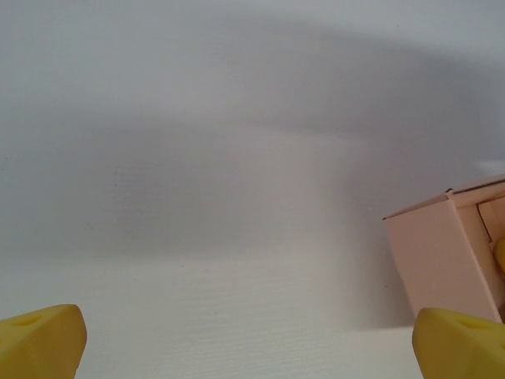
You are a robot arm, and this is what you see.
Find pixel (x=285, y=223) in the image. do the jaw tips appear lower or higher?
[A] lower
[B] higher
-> [A]
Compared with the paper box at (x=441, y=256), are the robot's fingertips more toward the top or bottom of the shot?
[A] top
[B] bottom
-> [B]
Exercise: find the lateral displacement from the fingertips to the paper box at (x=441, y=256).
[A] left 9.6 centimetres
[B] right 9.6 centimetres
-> [B]
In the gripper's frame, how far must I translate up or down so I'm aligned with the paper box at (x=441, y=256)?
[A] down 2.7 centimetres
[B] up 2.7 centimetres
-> [A]
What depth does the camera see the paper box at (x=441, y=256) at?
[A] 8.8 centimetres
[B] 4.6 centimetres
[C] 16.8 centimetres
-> [C]
